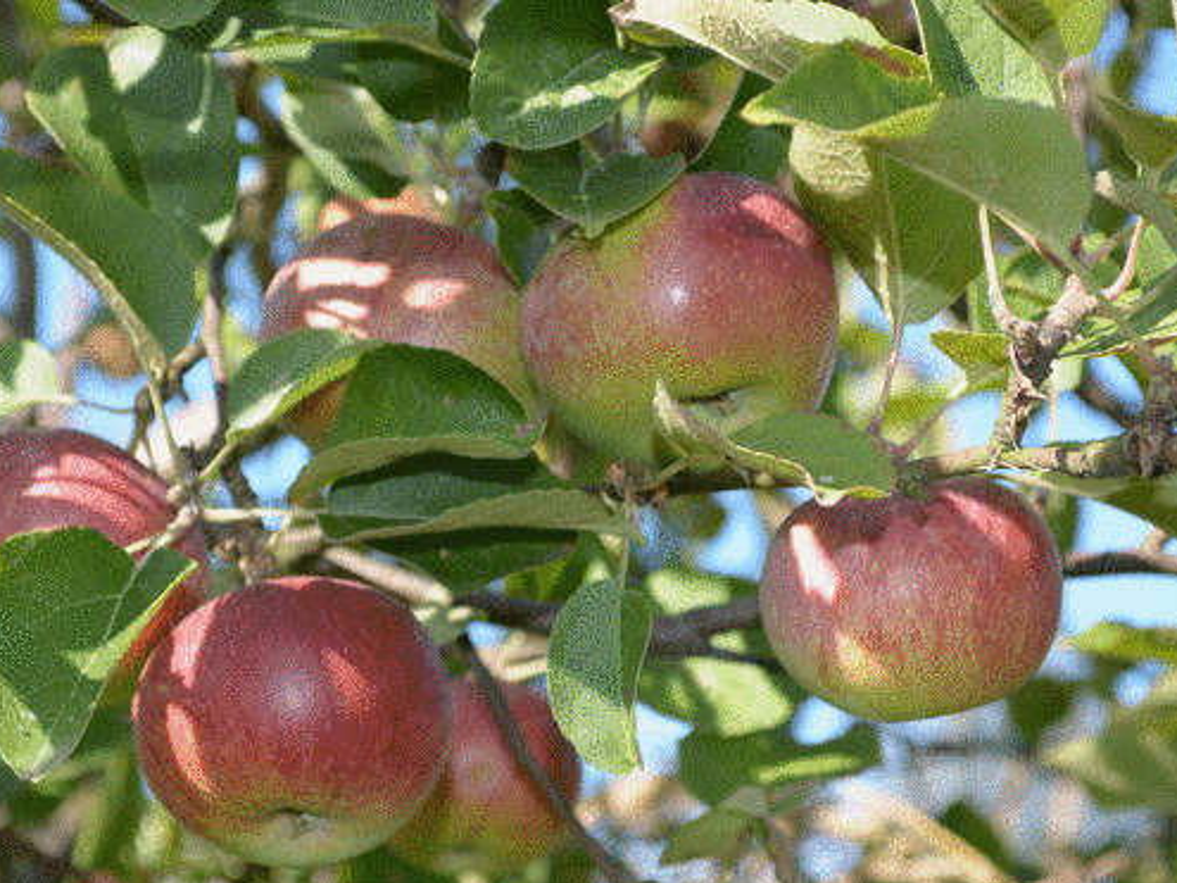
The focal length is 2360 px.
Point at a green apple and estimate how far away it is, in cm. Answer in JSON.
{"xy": [683, 312], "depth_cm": 55.2}
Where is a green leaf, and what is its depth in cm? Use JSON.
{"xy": [973, 153], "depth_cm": 45.8}
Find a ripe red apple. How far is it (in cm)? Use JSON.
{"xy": [293, 719], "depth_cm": 54.7}
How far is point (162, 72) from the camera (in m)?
0.631
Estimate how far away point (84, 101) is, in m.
0.629
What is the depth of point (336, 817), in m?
0.575
